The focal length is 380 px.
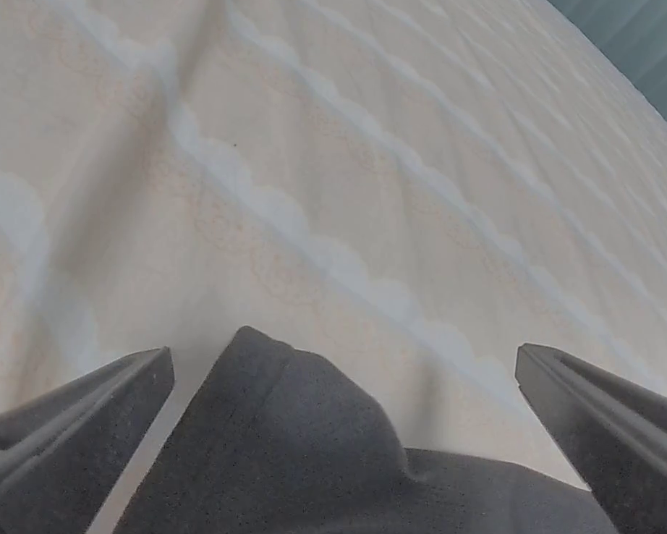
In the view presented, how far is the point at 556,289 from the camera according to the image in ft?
0.670

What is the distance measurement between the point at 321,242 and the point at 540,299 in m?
0.131

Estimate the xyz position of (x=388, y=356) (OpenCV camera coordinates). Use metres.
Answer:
(0.020, 0.033, 0.140)

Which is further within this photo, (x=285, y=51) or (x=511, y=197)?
(x=511, y=197)

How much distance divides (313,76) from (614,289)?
0.839 feet

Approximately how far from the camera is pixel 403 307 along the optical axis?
0.151 meters

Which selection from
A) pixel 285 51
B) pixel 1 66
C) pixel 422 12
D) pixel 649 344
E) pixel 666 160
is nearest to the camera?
pixel 1 66

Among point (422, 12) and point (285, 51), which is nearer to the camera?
point (285, 51)

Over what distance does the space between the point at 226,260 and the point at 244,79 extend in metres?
0.089

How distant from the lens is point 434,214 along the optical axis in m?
0.179

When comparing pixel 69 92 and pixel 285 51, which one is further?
pixel 285 51

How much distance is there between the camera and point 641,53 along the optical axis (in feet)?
3.289

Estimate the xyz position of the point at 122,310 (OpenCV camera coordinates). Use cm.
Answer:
(-6.1, 1.5, 10.4)

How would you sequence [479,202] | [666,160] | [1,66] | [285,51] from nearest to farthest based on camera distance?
[1,66], [285,51], [479,202], [666,160]

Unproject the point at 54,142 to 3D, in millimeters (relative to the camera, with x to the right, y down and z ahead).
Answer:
(-97, -38, 106)

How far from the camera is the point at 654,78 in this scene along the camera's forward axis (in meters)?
1.042

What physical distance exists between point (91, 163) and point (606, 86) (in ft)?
2.671

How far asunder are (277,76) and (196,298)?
116 mm

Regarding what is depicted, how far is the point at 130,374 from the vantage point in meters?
0.081

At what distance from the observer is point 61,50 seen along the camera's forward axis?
0.385ft

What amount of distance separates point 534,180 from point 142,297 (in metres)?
0.251

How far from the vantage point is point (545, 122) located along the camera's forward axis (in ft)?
0.984

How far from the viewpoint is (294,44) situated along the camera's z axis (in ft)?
0.599
